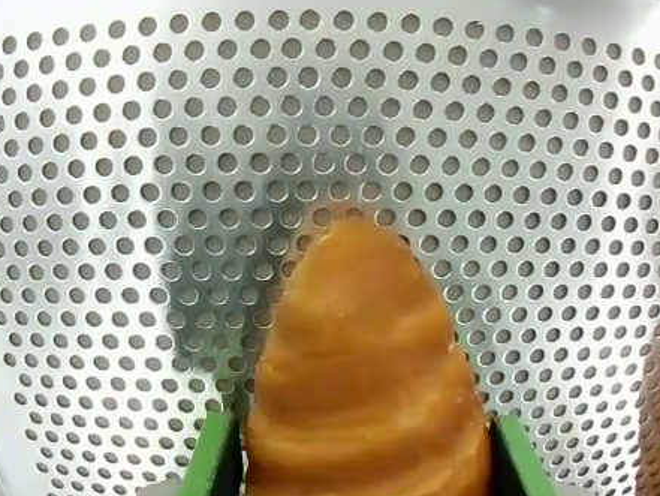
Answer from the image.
From the viewpoint of this shot, is the golden-brown croissant seen at (362, 391) under 18 centimeters away? Return JSON.
Answer: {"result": true}
Compared with the perforated silver metal tray seen at (80, 137), is point (56, 400) farther from the camera? Return JSON.
Answer: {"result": true}
What distance is point (291, 101) from the camera at? Answer in cm. Return JSON.
Answer: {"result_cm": 13.1}
Please tell me the depth of point (539, 53) as seen from the camera. Answer in cm. Return JSON.
Answer: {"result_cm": 12.7}
Work out which of point (3, 373) and point (313, 285) is closer to the camera. Return JSON.
Answer: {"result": "point (313, 285)"}
